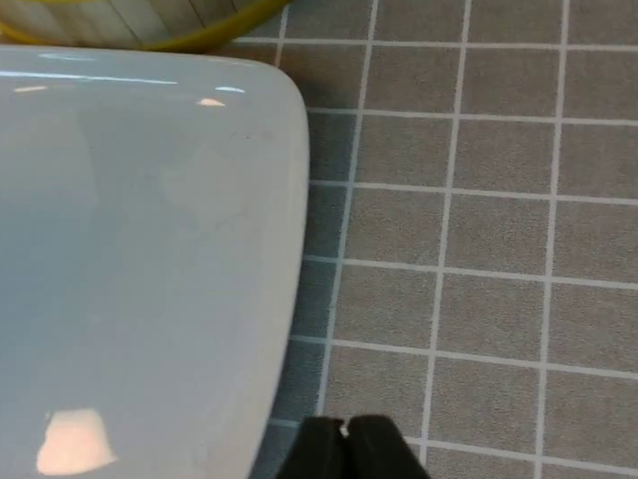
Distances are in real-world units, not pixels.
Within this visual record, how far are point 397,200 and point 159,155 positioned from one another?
0.12 m

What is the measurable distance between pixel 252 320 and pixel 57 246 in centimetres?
11.2

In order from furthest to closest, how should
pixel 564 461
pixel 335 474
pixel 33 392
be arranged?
1. pixel 33 392
2. pixel 564 461
3. pixel 335 474

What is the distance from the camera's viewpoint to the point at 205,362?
0.37 meters

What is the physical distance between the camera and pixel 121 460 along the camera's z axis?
1.202ft

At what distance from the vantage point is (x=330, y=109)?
41.2cm

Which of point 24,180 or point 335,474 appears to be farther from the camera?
point 24,180

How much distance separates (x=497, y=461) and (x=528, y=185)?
0.13 metres

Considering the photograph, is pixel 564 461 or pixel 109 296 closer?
pixel 564 461

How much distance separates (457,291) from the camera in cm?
36.7

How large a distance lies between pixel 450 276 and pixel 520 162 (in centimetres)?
6.4

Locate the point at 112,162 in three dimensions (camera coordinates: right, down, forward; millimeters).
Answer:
(-107, -40, 419)

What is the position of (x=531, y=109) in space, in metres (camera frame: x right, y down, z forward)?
(0.102, -0.062, 0.390)

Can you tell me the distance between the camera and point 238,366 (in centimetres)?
37.0

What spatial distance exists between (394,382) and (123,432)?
12.7 cm

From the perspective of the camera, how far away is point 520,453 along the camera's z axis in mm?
338

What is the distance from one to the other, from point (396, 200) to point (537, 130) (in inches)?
2.92

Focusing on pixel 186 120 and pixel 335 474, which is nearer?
pixel 335 474

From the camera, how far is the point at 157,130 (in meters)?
0.42

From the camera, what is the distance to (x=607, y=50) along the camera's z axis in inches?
15.49

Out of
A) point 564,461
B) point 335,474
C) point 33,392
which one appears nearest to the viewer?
point 335,474

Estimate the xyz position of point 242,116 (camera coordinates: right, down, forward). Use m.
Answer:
(-0.038, -0.062, 0.408)

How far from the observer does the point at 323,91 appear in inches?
16.38
